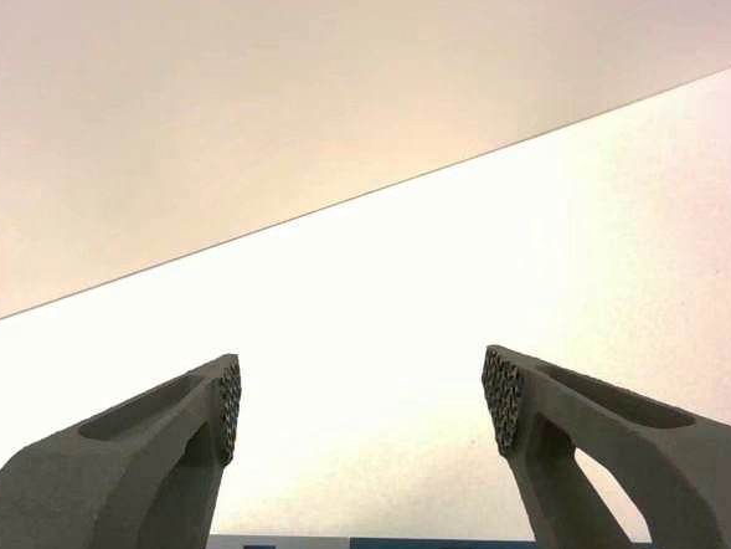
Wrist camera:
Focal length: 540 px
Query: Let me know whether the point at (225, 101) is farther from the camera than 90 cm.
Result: No
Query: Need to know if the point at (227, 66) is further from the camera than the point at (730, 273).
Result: No
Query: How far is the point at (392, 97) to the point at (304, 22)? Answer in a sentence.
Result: A straight line from the point at (392, 97) to the point at (304, 22) would be 11.1 cm long.
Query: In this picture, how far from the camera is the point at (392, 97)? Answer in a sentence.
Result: The range from the camera to the point at (392, 97) is 45.4 cm.
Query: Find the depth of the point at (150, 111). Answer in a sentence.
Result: Seen from the camera, the point at (150, 111) lies at a depth of 36.0 cm.
